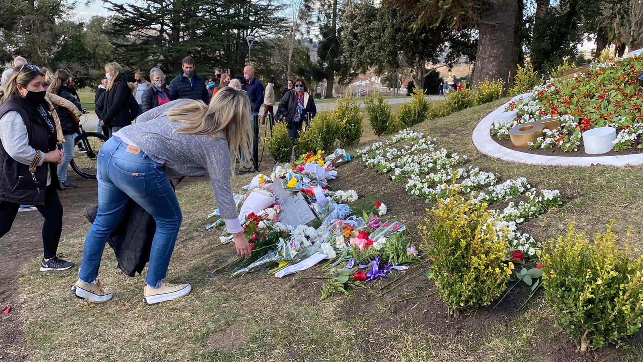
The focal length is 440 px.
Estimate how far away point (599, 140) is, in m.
4.324
